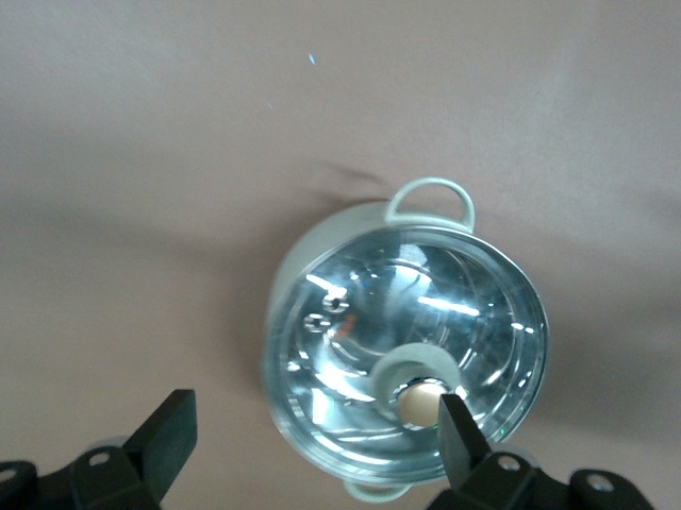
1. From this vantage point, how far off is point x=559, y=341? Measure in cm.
49.4 centimeters
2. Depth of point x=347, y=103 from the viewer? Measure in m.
0.410 meters
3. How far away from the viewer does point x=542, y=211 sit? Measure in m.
0.453 meters
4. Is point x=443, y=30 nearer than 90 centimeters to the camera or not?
yes
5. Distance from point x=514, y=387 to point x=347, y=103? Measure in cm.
31.6 centimeters
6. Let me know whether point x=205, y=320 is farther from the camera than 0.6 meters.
no
